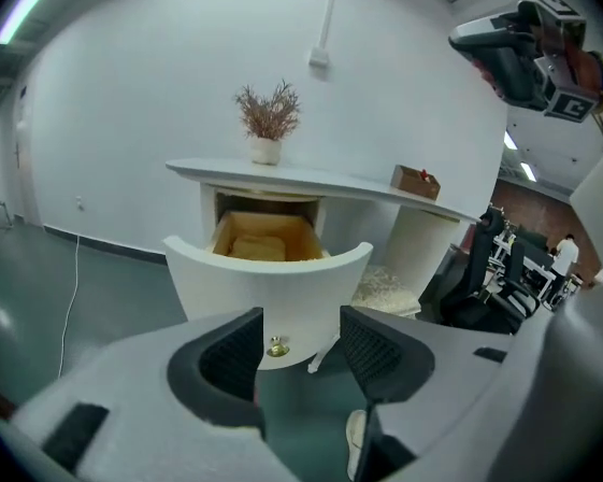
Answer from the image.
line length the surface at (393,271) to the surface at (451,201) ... 100.1 centimeters
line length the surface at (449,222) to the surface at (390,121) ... 65.7 centimeters
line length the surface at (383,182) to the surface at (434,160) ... 46.4 centimeters
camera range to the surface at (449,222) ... 51.7 centimeters
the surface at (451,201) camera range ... 103.7 centimeters
